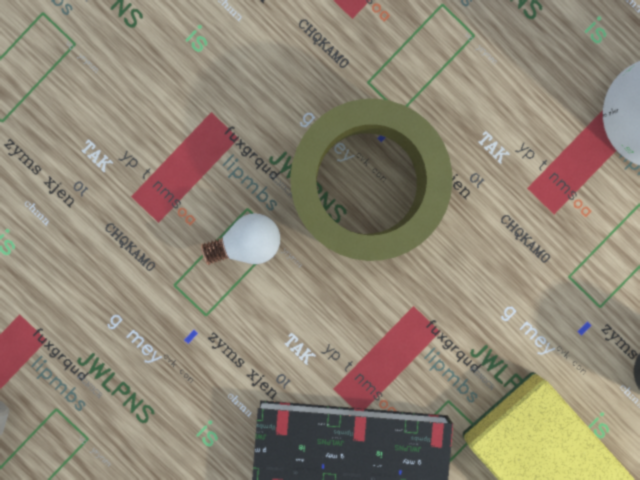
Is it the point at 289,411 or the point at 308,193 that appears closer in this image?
the point at 308,193

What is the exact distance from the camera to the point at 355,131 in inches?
18.91

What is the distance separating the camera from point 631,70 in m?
0.470

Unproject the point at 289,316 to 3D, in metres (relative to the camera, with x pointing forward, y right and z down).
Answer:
(0.505, -0.023, 0.058)

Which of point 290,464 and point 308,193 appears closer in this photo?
point 308,193

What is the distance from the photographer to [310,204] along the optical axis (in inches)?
17.89

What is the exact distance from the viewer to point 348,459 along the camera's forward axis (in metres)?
0.487

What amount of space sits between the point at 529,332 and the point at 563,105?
17.4cm

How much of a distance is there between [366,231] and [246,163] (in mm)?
104

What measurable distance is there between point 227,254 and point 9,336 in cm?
18.3

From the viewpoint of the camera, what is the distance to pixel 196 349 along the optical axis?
1.660 feet

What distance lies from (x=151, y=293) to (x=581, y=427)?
33.2 centimetres

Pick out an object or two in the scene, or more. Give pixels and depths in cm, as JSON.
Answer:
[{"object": "bulb", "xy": [245, 241], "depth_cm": 46.7}]

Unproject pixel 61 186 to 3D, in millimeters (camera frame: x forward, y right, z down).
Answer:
(502, -196, -41)

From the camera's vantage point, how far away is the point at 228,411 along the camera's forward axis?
0.508 metres

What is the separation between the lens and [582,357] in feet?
1.661

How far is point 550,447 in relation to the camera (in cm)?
47.9

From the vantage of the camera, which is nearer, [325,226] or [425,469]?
[325,226]
